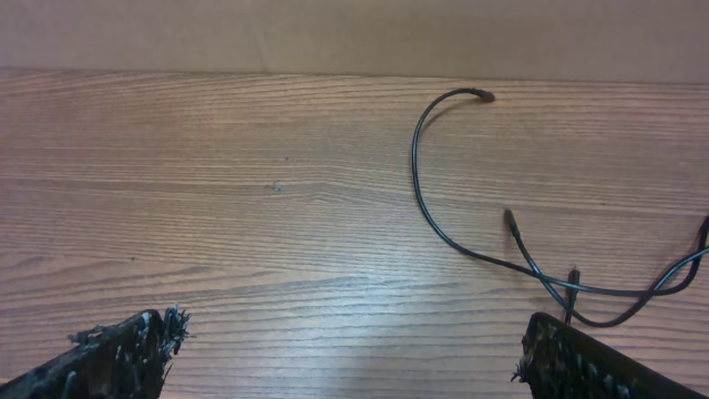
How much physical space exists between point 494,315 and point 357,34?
13.04 inches

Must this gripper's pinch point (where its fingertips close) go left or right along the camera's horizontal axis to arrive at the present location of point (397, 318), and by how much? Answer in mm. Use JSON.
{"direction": "right", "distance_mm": 44}

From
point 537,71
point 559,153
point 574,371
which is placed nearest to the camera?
point 574,371

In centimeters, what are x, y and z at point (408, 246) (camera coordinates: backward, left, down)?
(-37.6, -5.9, 5.1)

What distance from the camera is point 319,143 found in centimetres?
42.7

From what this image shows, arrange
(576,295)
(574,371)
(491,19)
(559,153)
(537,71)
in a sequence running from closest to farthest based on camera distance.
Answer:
(574,371) < (576,295) < (491,19) < (559,153) < (537,71)

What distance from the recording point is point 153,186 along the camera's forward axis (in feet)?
1.373

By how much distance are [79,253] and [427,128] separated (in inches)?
16.43

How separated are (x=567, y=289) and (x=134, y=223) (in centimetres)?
46.4

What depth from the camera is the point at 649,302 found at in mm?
343

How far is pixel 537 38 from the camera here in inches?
15.39

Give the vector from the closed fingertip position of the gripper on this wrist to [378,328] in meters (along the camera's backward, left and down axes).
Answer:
(-0.254, -0.026, 0.092)

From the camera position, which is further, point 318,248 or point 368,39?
point 368,39

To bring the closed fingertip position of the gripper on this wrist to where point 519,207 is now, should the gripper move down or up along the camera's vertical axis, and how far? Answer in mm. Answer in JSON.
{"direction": "up", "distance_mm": 24}

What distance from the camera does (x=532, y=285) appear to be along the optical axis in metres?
0.355

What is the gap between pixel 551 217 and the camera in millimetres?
379

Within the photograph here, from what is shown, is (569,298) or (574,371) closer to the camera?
(574,371)

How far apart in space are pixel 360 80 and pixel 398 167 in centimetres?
13.2

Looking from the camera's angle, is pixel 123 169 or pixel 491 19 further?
pixel 123 169

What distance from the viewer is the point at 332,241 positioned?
0.383 m

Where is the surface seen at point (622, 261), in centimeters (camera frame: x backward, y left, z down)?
(-35.8, -27.2, 6.4)

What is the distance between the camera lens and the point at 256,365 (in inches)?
13.47

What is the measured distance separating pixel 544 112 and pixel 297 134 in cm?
29.6

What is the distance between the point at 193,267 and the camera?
0.380m

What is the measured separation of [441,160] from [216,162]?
263mm

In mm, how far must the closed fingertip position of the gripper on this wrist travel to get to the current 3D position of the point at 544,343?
48

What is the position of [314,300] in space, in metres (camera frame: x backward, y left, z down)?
(-0.361, 0.038, 0.104)
